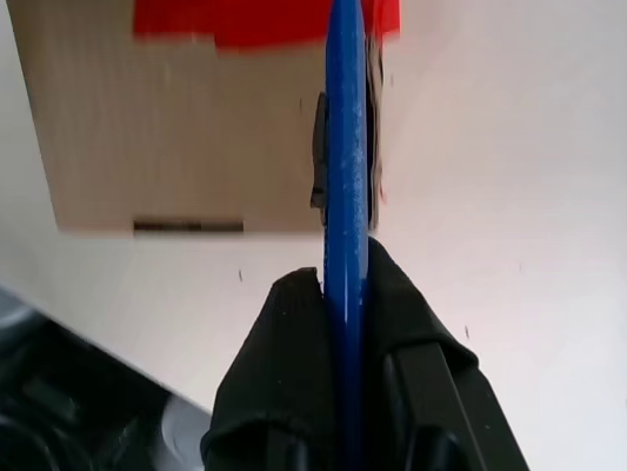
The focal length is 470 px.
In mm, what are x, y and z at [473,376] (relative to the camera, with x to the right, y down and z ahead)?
(22, 19, 63)

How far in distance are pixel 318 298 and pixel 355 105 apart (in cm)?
3.3

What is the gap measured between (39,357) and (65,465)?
0.282ft

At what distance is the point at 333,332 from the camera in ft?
0.23

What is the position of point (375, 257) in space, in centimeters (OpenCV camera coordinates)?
(1.1, 0.4, 8.2)

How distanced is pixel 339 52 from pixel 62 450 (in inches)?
14.37

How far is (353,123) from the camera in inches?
3.01

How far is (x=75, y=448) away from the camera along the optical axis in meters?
0.33

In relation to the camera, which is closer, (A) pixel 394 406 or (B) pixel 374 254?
(A) pixel 394 406

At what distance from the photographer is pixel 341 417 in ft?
0.21

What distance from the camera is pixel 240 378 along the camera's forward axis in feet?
0.20

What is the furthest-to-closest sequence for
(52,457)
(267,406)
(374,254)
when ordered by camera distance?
(52,457)
(374,254)
(267,406)

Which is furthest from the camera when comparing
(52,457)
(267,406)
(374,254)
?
(52,457)

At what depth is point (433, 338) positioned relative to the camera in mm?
63

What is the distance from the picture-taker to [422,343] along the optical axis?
6.3 cm

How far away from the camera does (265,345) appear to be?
2.53 inches

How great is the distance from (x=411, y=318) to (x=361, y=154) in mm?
28

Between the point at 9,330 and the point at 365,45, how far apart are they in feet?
1.28

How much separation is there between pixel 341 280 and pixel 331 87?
0.03m

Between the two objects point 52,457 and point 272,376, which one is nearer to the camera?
point 272,376

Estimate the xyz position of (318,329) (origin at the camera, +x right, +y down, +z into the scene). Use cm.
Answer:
(0.1, 1.3, 6.7)

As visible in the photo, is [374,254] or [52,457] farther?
[52,457]

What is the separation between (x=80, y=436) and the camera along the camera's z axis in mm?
339
